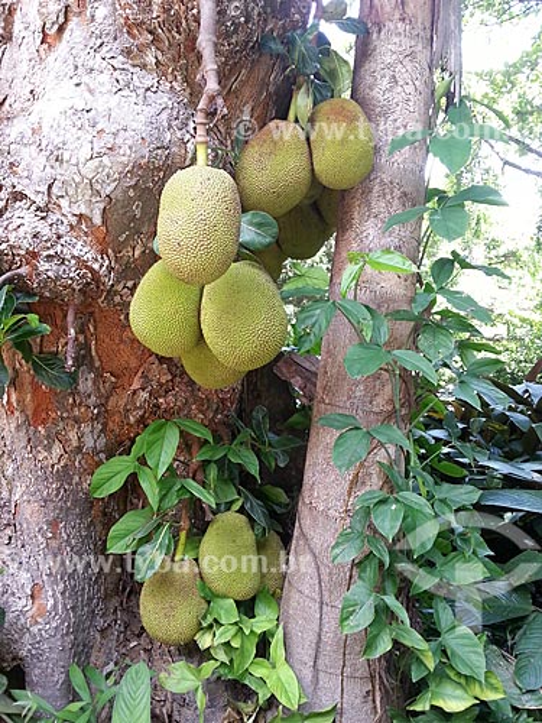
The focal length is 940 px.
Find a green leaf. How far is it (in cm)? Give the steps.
Pixel: (477, 195)
Edge pixels: (447, 200), (502, 197)
Size in the image = √((502 - 447)² + (200 - 197)²) = 55 px
Physical size ≈ 17.3 cm
Depth = focal length · physical size / size in the image = 940 · 17.3 / 55 = 295.7 cm
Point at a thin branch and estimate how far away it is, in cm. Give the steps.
Pixel: (71, 337)
Edge pixels: (70, 370), (71, 304)
Size in the image = √((71 - 70)² + (370 - 304)²) = 66 px
Physical size ≈ 23.1 cm
Depth = focal length · physical size / size in the image = 940 · 23.1 / 66 = 329.0 cm
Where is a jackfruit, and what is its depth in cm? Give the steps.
Pixel: (198, 223)
Edge pixels: (195, 284), (203, 167)
Size in the image = √((203 - 195)² + (284 - 167)²) = 117 px
Physical size ≈ 33.1 cm
Depth = focal length · physical size / size in the image = 940 · 33.1 / 117 = 265.9 cm
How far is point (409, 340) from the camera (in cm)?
327.1
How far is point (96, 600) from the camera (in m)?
3.73
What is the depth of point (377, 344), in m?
3.01
